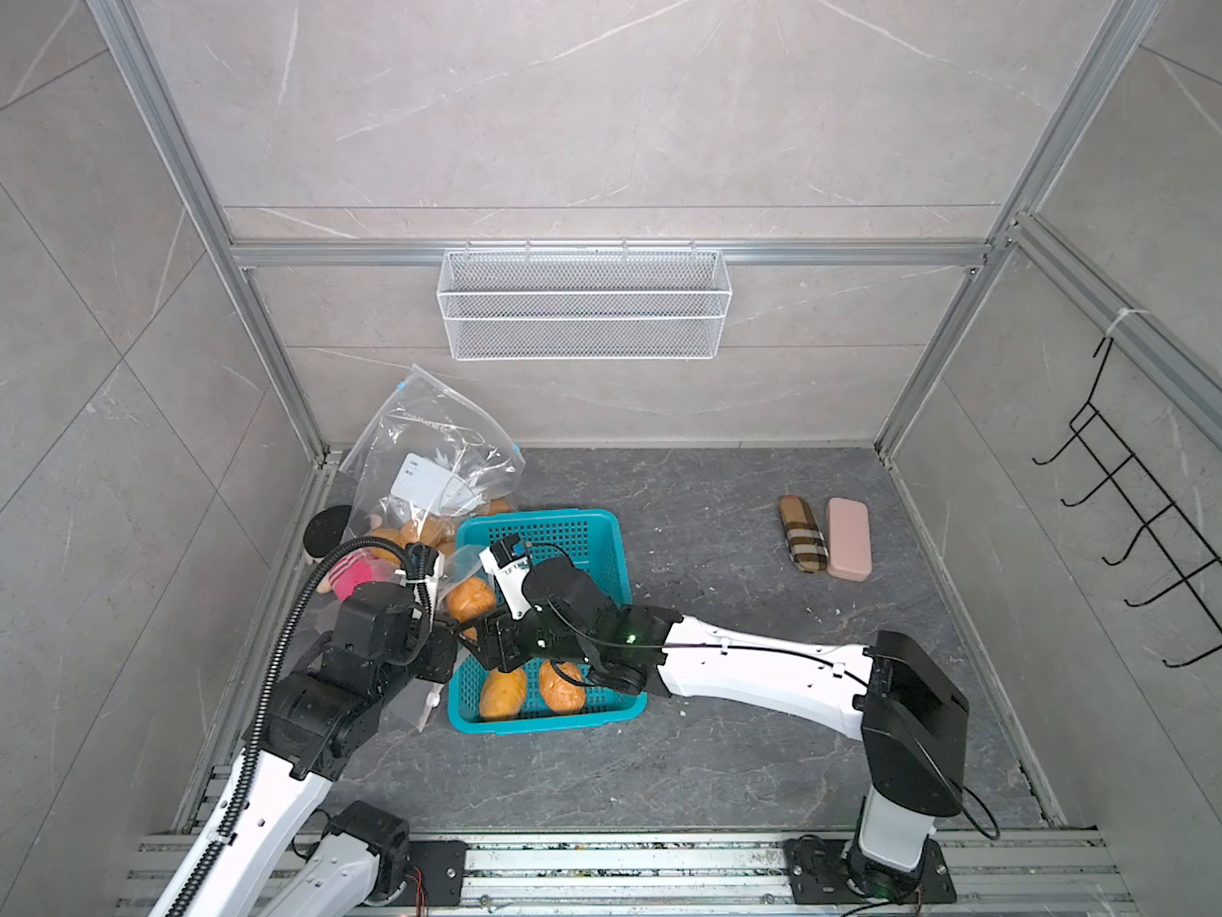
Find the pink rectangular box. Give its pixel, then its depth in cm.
(849, 558), 103.1 cm
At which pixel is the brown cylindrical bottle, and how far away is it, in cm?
(807, 542), 104.8 cm
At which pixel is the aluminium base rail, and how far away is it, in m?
(594, 896), 0.743 m
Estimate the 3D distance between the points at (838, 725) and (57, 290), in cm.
89.5
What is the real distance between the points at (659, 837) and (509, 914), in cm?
21.0
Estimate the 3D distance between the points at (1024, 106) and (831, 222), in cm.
26.0
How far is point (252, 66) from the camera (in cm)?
76.0
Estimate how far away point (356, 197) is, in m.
0.88
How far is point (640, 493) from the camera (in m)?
1.16
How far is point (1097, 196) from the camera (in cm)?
78.7
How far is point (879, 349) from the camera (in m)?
1.10
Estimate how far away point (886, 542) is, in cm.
109.1
